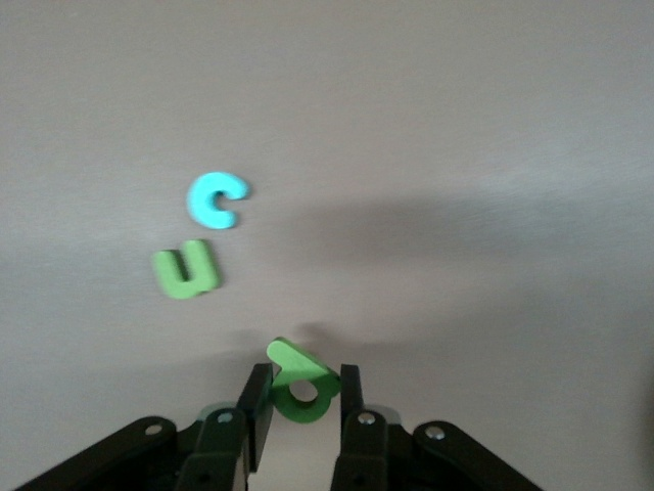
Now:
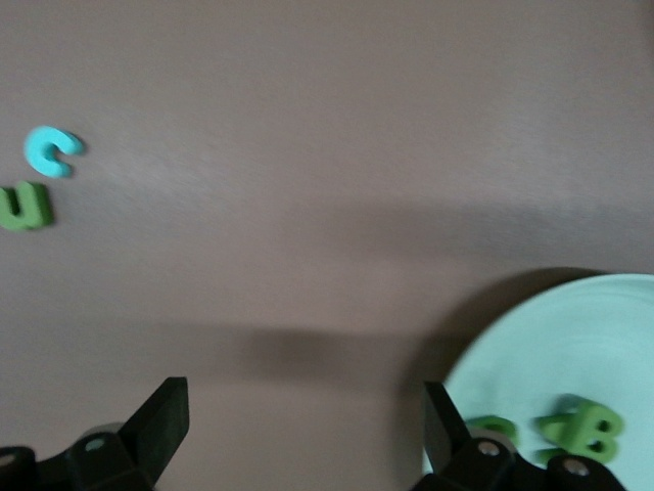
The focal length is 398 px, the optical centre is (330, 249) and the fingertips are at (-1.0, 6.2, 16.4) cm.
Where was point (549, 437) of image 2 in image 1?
out of view
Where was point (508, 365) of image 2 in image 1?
out of view
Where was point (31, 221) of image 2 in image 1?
[202, 284]
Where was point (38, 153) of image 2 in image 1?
[203, 205]
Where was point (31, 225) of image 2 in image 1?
[202, 289]
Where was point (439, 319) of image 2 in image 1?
out of view
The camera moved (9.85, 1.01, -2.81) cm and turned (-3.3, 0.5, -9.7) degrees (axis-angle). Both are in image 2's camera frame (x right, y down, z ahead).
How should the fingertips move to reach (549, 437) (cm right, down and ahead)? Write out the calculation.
Match in image 1: out of view, so can't triangulate
Depth ≈ 22.3 cm
Right of the camera = (x − centre x) × depth / focal length = (549 − 330) × 22.3 / 398 = 12.3 cm
Down from the camera = (y − centre y) × depth / focal length = (437 − 249) × 22.3 / 398 = 10.5 cm
Offset = (right, down, depth) − fingertips = (12.3, 10.5, 22.3) − (-1.0, 6.2, 16.4) = (13.3, 4.3, 5.9) cm
Between the fingers? no
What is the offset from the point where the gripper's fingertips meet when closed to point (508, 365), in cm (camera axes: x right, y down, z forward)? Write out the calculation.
Match in image 1: out of view, so can't triangulate
Depth ≈ 22.1 cm
Right of the camera = (x − centre x) × depth / focal length = (508 − 330) × 22.1 / 398 = 9.9 cm
Down from the camera = (y − centre y) × depth / focal length = (365 − 249) × 22.1 / 398 = 6.4 cm
Offset = (right, down, depth) − fingertips = (9.9, 6.4, 22.1) − (-1.0, 6.2, 16.4) = (10.9, 0.2, 5.7) cm
Between the fingers? no
